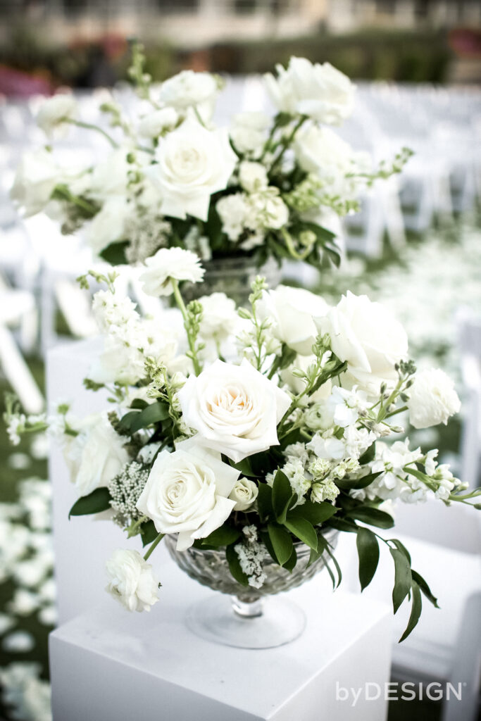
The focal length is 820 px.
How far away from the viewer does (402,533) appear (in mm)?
1627

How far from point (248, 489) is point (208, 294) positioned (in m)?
0.58

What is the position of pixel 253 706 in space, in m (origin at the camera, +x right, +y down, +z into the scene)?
(0.01, 0.38, 0.92)

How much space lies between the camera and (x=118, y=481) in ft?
2.86

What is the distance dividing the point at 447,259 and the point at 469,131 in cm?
237

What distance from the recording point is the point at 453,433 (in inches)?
132

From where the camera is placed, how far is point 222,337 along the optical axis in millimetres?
1068

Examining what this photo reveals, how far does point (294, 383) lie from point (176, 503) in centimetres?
23

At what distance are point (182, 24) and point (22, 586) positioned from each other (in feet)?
55.9

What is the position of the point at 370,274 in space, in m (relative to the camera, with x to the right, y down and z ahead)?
(0.84, -0.56, 5.37)

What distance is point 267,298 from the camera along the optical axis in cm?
86

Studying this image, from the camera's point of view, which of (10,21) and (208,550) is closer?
(208,550)

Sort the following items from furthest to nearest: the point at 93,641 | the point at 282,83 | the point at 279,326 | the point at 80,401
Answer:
the point at 80,401 → the point at 282,83 → the point at 93,641 → the point at 279,326

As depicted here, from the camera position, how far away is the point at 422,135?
716cm

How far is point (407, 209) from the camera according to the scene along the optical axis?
7.63 metres

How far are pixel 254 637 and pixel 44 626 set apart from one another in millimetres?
1227

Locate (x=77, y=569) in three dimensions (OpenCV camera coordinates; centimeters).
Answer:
(-31, 40, 157)

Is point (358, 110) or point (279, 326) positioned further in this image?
point (358, 110)

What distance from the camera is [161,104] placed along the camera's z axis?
1.31 m

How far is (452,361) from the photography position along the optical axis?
3965 millimetres

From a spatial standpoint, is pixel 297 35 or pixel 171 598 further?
pixel 297 35

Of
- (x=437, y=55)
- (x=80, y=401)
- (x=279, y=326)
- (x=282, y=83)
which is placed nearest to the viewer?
(x=279, y=326)

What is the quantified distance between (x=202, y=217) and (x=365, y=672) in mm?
636
